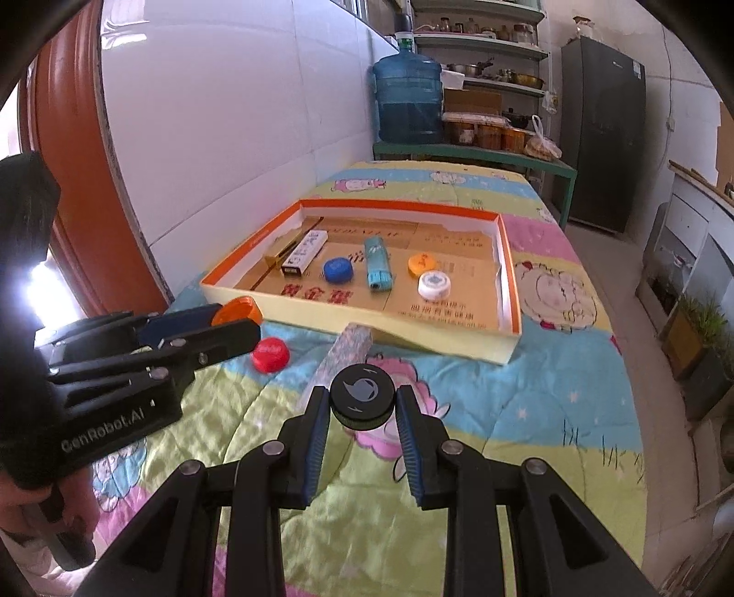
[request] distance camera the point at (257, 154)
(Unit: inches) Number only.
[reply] 15.7
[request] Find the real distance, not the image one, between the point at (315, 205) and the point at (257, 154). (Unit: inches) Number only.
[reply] 6.0
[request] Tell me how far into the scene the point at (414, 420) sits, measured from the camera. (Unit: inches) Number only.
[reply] 3.8
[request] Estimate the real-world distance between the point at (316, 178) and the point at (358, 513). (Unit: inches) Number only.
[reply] 26.2
